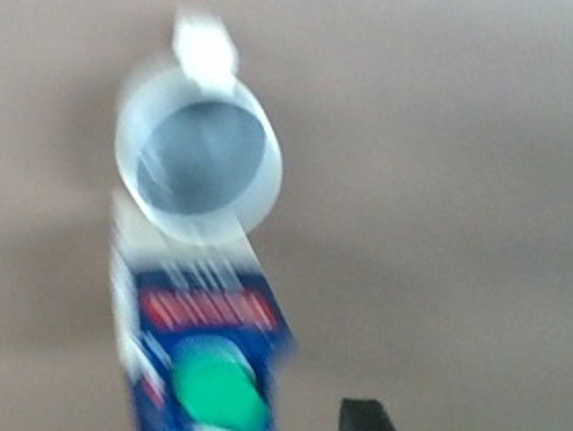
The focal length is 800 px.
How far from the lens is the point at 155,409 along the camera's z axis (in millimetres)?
340

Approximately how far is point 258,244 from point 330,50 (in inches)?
5.41

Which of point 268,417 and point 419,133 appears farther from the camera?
point 419,133

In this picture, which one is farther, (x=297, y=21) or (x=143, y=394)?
(x=297, y=21)

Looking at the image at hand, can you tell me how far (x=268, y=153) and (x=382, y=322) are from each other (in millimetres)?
207

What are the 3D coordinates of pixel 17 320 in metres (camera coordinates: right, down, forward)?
(-0.182, 0.072, 0.527)

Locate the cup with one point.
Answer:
(198, 153)

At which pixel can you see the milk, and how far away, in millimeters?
[207,380], 338 millimeters

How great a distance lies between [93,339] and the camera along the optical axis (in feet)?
1.784

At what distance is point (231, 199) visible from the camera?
1.444 feet

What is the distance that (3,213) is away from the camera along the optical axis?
0.501m

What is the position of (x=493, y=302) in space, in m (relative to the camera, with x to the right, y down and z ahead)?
(0.143, 0.059, 0.604)

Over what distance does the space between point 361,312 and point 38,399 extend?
234 millimetres

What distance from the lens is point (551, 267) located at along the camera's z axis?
60.5 centimetres

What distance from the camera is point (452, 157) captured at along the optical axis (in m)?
0.560

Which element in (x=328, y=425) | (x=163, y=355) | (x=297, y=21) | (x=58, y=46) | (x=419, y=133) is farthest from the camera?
(x=328, y=425)

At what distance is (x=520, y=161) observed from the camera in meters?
0.572

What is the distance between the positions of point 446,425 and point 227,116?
0.299m

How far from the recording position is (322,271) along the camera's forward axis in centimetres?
56.6
